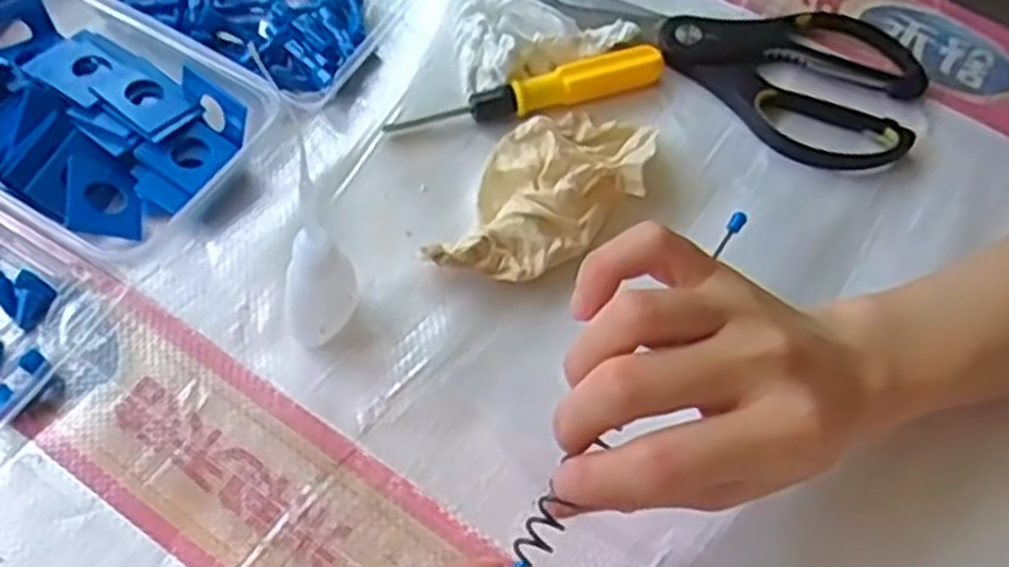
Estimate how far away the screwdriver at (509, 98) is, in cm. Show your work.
Opposite edges: (385, 135), (664, 58)
True size parallel to the image plane ≈ 14.2 cm
Size in pixels = sqrt((664 - 385)^2 + (135 - 58)^2) = 289 px
Focal length ≈ 900 px
Depth = focal length * true size / size in pixels = 900 * 14.2 / 289 = 44.2 cm
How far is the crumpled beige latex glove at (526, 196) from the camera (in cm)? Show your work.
Opposite edges: (425, 256), (654, 131)
True size parallel to the image plane ≈ 11.8 cm
Size in pixels = sqrt((654 - 425)^2 + (256 - 131)^2) = 261 px
Depth = focal length * true size / size in pixels = 900 * 11.8 / 261 = 40.7 cm
